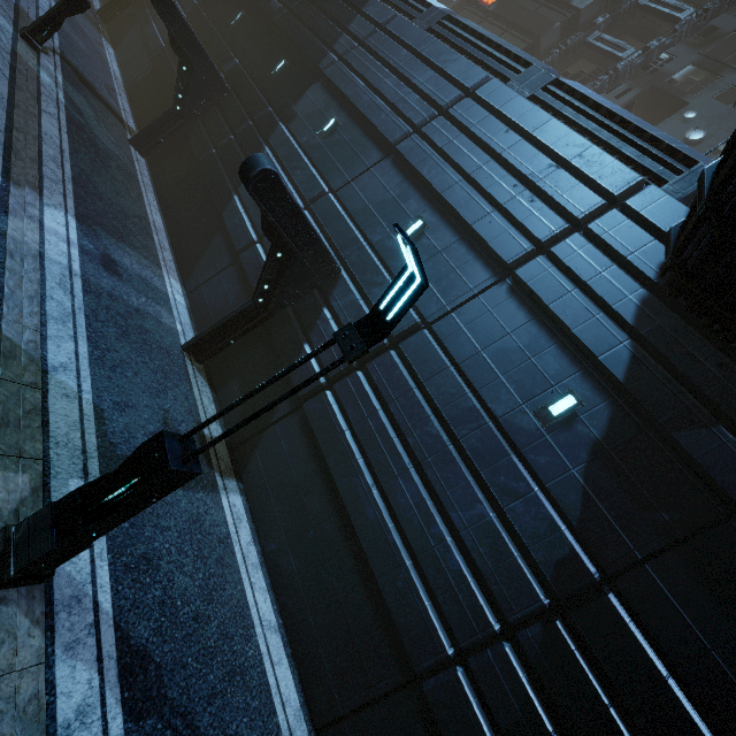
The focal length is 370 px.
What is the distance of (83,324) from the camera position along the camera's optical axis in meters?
7.45

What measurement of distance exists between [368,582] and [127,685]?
163 inches

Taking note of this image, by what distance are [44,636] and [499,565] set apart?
6.53 metres

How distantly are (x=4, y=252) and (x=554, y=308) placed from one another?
10.8 metres

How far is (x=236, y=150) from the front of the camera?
46.9ft

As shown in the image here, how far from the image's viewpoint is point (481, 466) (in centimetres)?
732

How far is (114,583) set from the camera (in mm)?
5172

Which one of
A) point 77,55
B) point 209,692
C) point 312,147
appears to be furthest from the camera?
point 77,55

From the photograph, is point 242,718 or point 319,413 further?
point 319,413

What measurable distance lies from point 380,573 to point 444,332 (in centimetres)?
538

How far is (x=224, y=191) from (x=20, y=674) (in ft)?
45.4

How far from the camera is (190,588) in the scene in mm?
6223

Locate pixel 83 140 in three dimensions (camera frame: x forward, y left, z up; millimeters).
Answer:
(12148, 9396, 7498)

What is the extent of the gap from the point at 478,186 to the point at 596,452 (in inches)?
284

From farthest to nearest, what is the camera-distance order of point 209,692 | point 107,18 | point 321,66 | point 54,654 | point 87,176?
point 107,18, point 321,66, point 87,176, point 209,692, point 54,654

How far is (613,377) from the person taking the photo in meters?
7.14

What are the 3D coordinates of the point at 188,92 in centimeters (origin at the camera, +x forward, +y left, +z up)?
(1539, 753, 1152)

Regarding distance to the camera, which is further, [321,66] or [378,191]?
[321,66]

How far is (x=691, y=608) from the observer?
5770 millimetres

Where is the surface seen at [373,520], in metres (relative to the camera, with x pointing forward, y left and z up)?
(7.62, -0.11, -3.16)

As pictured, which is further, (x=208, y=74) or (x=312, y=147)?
(x=208, y=74)

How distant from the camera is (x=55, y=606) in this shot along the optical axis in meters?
4.45

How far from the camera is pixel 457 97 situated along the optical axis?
1132cm
